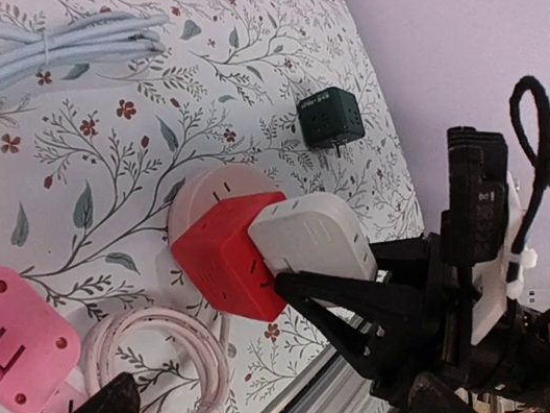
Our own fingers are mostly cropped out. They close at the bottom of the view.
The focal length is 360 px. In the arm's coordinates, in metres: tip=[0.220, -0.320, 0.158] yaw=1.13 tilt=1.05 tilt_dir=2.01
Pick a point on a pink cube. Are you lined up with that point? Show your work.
Pink cube: at (1, 334)
Where the gripper would land if lowered vertically: (106, 352)
Gap right in the picture ~ -0.063 m
Gap up in the picture ~ 0.007 m
Picture right, in the arm's axes = (cos(yaw), sin(yaw)) = (cos(1.13), sin(1.13)) = (0.427, 0.904)
Picture up, in the arm's axes = (-sin(yaw), cos(yaw)) = (-0.904, 0.427)
Move = gap right * picture right + gap up * picture up = -0.063 * (0.427, 0.904) + 0.007 * (-0.904, 0.427) = (-0.033, -0.054) m
Target = tip + move = (0.220, -0.320) + (-0.033, -0.054) = (0.187, -0.374) m
Length of the move = sqrt((-0.033)**2 + (-0.054)**2) = 0.063 m
Lined up (within 0.02 m)? 0.063 >= 0.02, so no
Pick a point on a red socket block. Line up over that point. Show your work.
Red socket block: at (226, 266)
Where the gripper would land if lowered vertically: (106, 352)
Gap right in the picture ~ 0.046 m
Gap up in the picture ~ 0.053 m
Picture right, in the arm's axes = (cos(yaw), sin(yaw)) = (cos(1.13), sin(1.13)) = (0.427, 0.904)
Picture up, in the arm's axes = (-sin(yaw), cos(yaw)) = (-0.904, 0.427)
Move = gap right * picture right + gap up * picture up = 0.046 * (0.427, 0.904) + 0.053 * (-0.904, 0.427) = (-0.028, 0.064) m
Target = tip + move = (0.220, -0.320) + (-0.028, 0.064) = (0.192, -0.256) m
Length of the move = sqrt((-0.028)**2 + 0.064**2) = 0.070 m
Already lined up (within 0.02 m)? 0.070 >= 0.02, so no
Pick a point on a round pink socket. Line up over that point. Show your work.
Round pink socket: at (203, 191)
Where the gripper would land if lowered vertically: (106, 352)
Gap right in the picture ~ 0.059 m
Gap up in the picture ~ 0.111 m
Picture right, in the arm's axes = (cos(yaw), sin(yaw)) = (cos(1.13), sin(1.13)) = (0.427, 0.904)
Picture up, in the arm's axes = (-sin(yaw), cos(yaw)) = (-0.904, 0.427)
Move = gap right * picture right + gap up * picture up = 0.059 * (0.427, 0.904) + 0.111 * (-0.904, 0.427) = (-0.075, 0.101) m
Target = tip + move = (0.220, -0.320) + (-0.075, 0.101) = (0.145, -0.219) m
Length of the move = sqrt((-0.075)**2 + 0.101**2) = 0.126 m
Already lined up (within 0.02 m)? 0.126 >= 0.02, so no
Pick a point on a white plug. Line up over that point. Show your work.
White plug: at (308, 236)
Where the gripper would land if lowered vertically: (106, 352)
Gap right in the picture ~ 0.054 m
Gap up in the picture ~ 0.063 m
Picture right, in the arm's axes = (cos(yaw), sin(yaw)) = (cos(1.13), sin(1.13)) = (0.427, 0.904)
Picture up, in the arm's axes = (-sin(yaw), cos(yaw)) = (-0.904, 0.427)
Move = gap right * picture right + gap up * picture up = 0.054 * (0.427, 0.904) + 0.063 * (-0.904, 0.427) = (-0.034, 0.076) m
Target = tip + move = (0.220, -0.320) + (-0.034, 0.076) = (0.186, -0.244) m
Length of the move = sqrt((-0.034)**2 + 0.076**2) = 0.083 m
Already lined up (within 0.02 m)? 0.083 >= 0.02, so no
